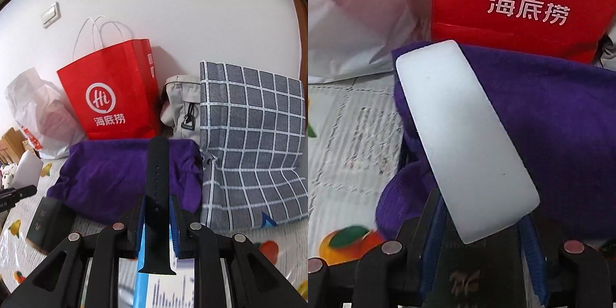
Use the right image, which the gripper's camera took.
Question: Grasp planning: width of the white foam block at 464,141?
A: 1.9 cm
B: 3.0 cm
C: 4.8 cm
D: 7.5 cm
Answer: B

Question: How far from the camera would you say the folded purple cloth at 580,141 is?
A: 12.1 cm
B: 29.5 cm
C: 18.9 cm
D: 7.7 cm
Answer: B

